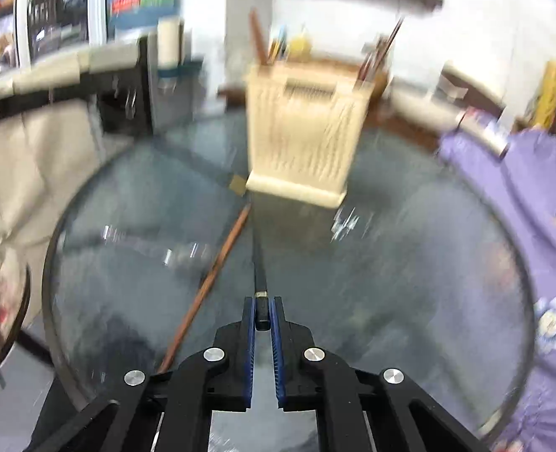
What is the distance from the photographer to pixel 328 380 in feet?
0.214

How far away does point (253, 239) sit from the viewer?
27.8 cm

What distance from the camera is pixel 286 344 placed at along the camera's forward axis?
0.284 feet

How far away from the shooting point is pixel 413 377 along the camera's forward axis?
0.171 m

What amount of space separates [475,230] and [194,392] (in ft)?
1.472

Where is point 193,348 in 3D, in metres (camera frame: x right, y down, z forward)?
(-0.066, 0.097, 0.181)

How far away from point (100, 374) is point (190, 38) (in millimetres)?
1103

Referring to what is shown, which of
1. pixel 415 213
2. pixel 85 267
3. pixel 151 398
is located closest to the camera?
pixel 151 398

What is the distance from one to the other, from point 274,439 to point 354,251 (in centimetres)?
20.5

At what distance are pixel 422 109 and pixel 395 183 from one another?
45.4 cm

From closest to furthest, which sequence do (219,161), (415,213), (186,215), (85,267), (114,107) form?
(85,267) → (186,215) → (415,213) → (219,161) → (114,107)

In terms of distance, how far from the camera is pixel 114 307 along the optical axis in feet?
0.646

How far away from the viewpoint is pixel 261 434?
0.445 ft

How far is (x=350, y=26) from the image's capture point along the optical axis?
88.6cm

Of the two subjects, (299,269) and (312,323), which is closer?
(312,323)

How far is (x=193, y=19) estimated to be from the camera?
0.731 meters

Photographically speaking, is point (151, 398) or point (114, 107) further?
point (114, 107)

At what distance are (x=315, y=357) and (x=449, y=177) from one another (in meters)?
0.555

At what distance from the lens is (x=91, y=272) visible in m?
0.221

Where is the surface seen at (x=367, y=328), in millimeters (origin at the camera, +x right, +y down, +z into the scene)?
(81, 90, 207)

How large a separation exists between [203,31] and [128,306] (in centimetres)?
100.9

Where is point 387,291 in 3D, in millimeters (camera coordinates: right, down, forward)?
(112, 65, 240)

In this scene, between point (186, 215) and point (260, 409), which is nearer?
point (260, 409)
